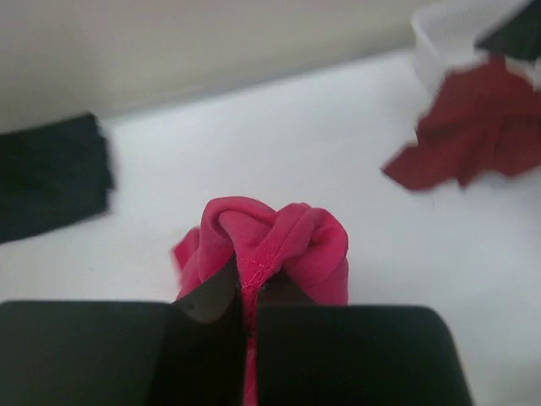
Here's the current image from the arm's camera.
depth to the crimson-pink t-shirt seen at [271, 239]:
4.3 in
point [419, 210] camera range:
22.7 in
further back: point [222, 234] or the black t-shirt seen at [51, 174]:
The black t-shirt seen at [51, 174]
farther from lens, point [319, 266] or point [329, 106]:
Point [329, 106]
